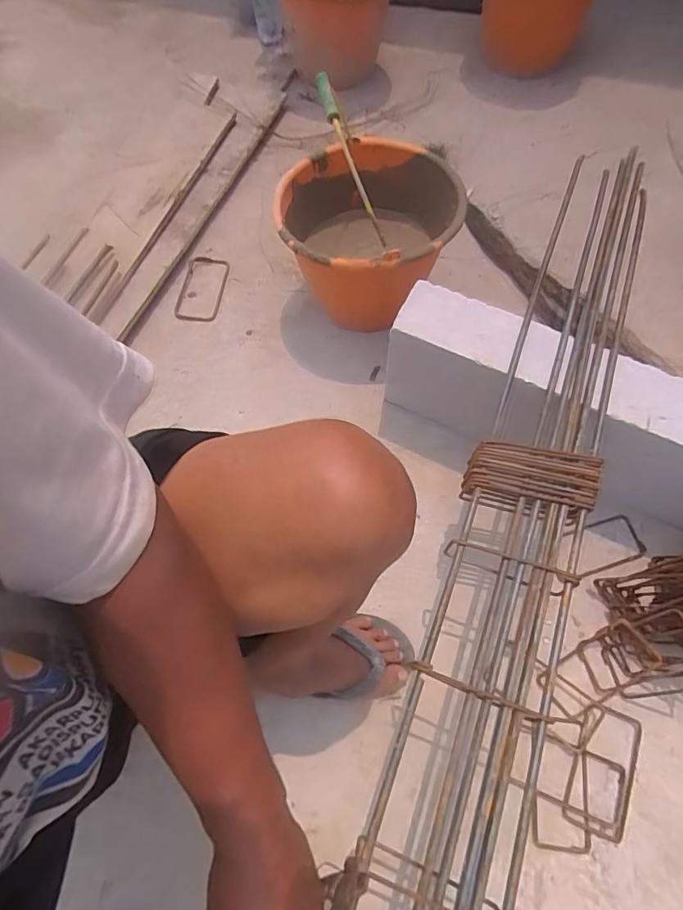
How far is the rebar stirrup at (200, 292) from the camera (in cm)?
101.3
